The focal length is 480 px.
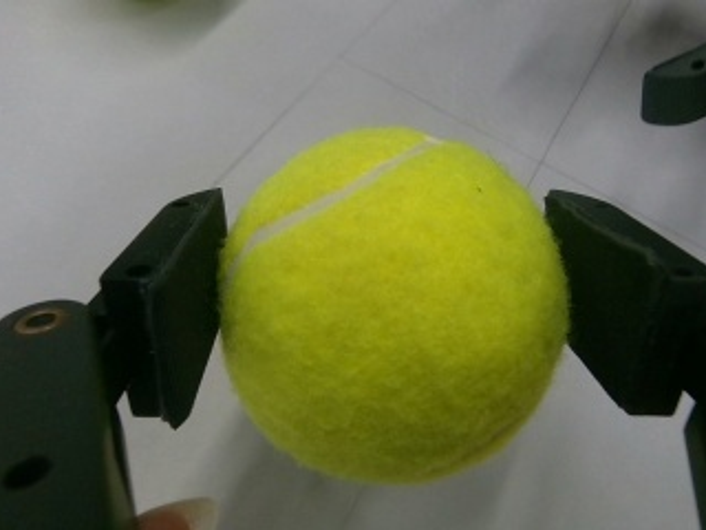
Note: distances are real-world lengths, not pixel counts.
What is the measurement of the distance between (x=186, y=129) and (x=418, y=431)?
0.144m

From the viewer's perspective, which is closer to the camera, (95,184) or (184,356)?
(184,356)

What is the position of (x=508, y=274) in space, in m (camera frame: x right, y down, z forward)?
(0.025, 0.002, 0.077)

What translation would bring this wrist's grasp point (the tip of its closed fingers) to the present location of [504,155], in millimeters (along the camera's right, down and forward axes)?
(54, -38, 78)

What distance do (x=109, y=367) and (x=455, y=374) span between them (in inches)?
2.11

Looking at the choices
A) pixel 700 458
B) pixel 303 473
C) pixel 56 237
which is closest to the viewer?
pixel 700 458

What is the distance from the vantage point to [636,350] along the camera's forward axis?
0.078 metres

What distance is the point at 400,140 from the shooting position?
88 millimetres

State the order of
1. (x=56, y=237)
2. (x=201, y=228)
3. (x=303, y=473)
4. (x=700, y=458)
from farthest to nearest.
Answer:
(x=56, y=237) > (x=303, y=473) > (x=201, y=228) > (x=700, y=458)

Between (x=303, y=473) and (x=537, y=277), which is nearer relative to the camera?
(x=537, y=277)

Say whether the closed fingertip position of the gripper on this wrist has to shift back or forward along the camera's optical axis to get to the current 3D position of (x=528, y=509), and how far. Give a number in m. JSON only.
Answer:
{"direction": "forward", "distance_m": 0.020}

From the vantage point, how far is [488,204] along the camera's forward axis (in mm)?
81

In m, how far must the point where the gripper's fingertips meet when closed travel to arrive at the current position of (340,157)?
0.027

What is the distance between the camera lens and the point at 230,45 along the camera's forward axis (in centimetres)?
19.7

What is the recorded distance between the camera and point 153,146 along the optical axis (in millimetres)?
169

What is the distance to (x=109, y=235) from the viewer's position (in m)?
0.152

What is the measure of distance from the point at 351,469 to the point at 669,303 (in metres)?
0.058

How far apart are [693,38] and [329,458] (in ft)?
0.893

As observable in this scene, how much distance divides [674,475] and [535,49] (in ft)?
0.586

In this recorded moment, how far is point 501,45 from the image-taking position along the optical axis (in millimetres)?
216

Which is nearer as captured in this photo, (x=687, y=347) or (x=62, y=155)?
(x=687, y=347)

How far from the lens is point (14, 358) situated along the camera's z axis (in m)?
0.063

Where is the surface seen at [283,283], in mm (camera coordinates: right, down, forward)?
(-11, 3, 78)

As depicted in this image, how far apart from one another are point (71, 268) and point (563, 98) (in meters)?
0.199

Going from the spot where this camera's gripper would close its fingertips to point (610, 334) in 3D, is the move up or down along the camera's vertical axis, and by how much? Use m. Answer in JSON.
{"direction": "down", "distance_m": 0.017}

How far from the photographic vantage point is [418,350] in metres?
0.073

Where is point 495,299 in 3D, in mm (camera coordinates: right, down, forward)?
(22, 5, 75)
